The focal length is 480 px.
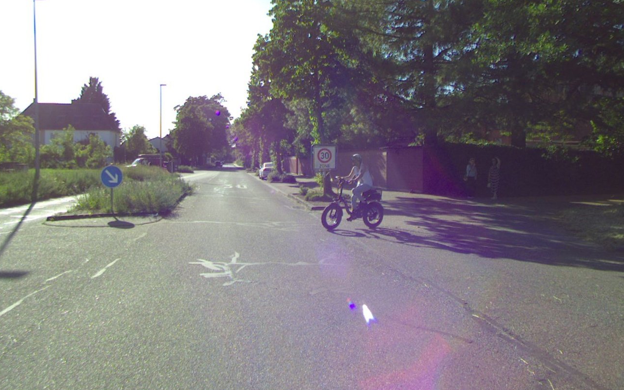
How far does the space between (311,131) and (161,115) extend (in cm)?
2727

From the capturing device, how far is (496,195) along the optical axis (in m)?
19.5

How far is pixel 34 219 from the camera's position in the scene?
38.2 feet

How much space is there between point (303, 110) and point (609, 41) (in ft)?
37.9

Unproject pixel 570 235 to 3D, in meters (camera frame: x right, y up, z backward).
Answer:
(5.36, -0.80, -10.98)

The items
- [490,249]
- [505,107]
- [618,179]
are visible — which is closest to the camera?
[490,249]

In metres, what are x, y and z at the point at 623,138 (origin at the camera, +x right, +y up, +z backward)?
(16.45, 2.99, -27.86)

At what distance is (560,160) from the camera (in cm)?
2449

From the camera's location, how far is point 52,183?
66.7 ft

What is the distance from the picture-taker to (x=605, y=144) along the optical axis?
28.0 m

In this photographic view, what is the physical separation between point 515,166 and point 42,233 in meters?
20.5

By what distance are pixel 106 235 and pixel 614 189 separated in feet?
79.7

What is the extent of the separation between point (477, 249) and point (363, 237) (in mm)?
2106

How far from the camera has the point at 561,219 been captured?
44.2 feet

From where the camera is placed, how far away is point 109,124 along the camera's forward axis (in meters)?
75.3

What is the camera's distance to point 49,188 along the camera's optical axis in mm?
19485

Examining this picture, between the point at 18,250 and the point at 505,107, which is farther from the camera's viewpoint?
the point at 505,107

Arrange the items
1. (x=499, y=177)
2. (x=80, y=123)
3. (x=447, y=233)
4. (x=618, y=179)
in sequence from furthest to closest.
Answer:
(x=80, y=123) > (x=618, y=179) > (x=499, y=177) > (x=447, y=233)

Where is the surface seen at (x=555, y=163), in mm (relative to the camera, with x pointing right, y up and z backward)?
(11938, 1589, -25505)

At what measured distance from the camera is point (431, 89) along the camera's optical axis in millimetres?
17417

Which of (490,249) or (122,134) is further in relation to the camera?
(122,134)

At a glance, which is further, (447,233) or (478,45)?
(478,45)

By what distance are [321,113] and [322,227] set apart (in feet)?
27.3
